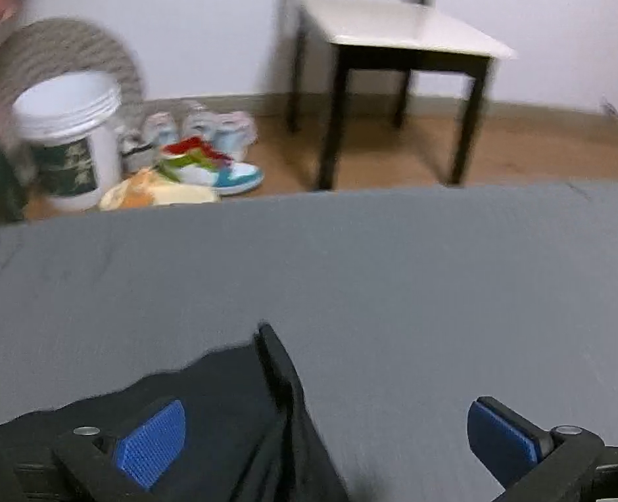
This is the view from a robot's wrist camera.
Input: Estimate the distance between the camera and pixel (x=411, y=489). In cm, please. Tell me briefly.
Output: I'd say 19.6cm.
Input: Relative to pixel (x=417, y=486), how far back does pixel (x=569, y=411) sit, in cm? Tell me briefly.
Output: Looks like 3.2cm.
Input: What depth would a depth sensor at the camera report for pixel (x=547, y=282), in cm? Tell me briefly.
Output: Estimated at 30.3cm.
Input: distance from camera to pixel (x=417, y=472), in cm? Tell me briefly.
Output: Its depth is about 20.2cm.
Input: Relative to the camera, is pixel (x=37, y=64) nearer than pixel (x=400, y=75)? Yes or no?
Output: Yes.
Input: Checking: how far is pixel (x=411, y=489) from pixel (x=547, y=282), in cm? Tell me briefly.
Output: About 17.8cm, straight-line.
